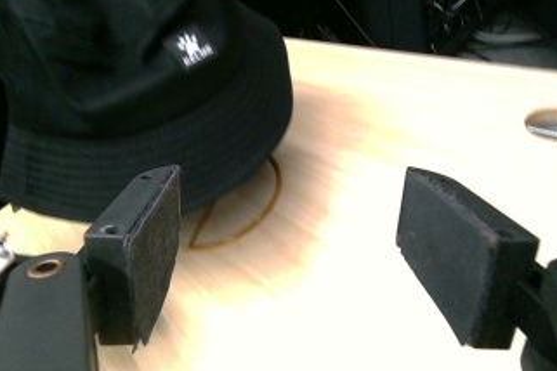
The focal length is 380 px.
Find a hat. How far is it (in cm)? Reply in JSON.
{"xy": [137, 85], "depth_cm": 27.1}
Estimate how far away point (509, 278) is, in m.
0.067
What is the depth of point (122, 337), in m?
0.072
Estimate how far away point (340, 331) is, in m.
0.272
